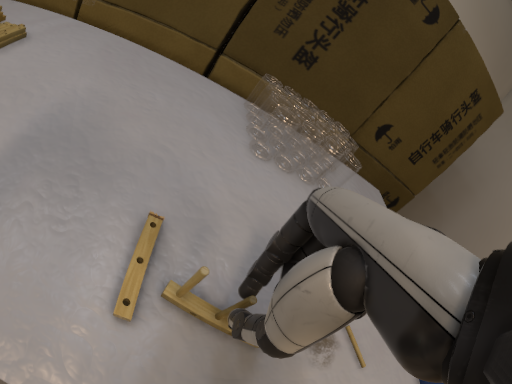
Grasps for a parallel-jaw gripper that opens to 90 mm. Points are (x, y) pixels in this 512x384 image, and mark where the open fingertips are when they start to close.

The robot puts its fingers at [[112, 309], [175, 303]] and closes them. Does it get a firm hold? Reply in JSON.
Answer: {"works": false, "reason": "off_balance"}

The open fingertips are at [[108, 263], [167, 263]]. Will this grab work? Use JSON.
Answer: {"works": true}

